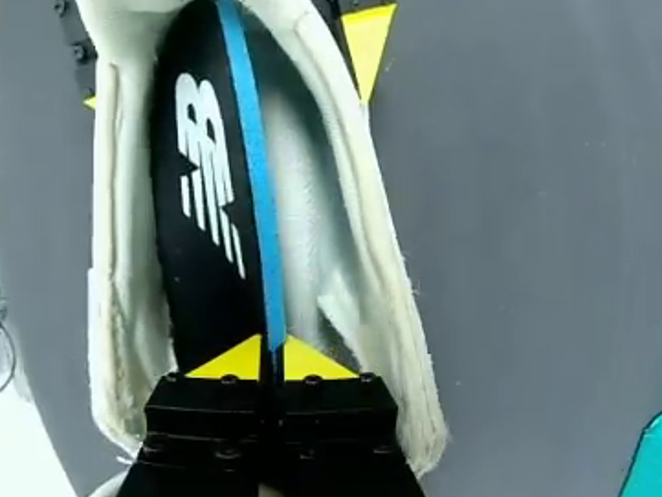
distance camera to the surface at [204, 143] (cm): 10.0
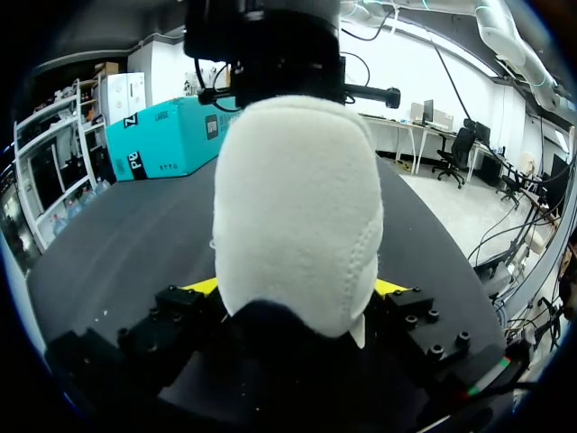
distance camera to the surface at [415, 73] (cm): 209.2
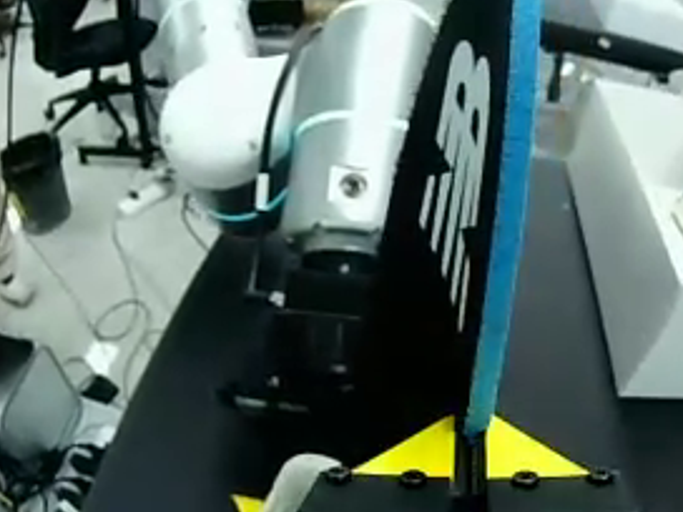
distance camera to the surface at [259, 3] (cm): 221.7
